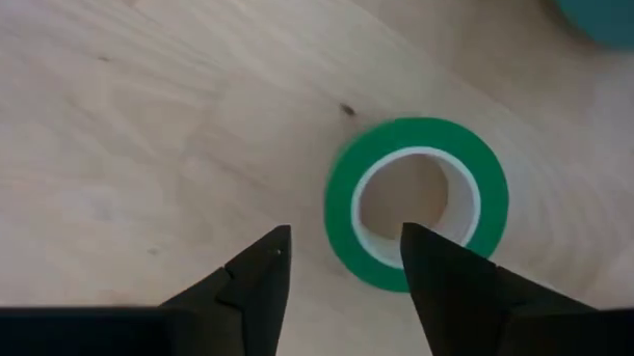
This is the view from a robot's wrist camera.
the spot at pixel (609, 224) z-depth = 14 cm
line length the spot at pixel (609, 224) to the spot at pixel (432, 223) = 7 cm
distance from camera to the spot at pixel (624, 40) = 12 cm
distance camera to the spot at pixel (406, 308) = 14 cm
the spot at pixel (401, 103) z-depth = 13 cm
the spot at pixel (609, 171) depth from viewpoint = 13 cm
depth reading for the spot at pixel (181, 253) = 14 cm
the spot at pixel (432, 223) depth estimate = 14 cm
